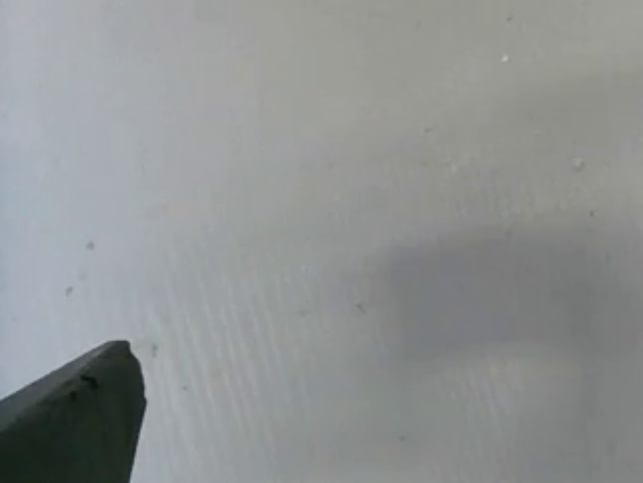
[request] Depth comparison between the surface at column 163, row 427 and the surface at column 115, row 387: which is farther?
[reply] the surface at column 163, row 427
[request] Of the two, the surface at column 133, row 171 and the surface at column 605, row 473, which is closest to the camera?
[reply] the surface at column 605, row 473
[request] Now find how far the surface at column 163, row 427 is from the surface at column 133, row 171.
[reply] 0.082 m
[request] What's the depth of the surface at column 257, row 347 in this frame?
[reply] 0.269 m
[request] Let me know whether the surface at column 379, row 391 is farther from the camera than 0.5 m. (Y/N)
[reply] N
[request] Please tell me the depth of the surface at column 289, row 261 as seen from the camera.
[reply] 0.265 m
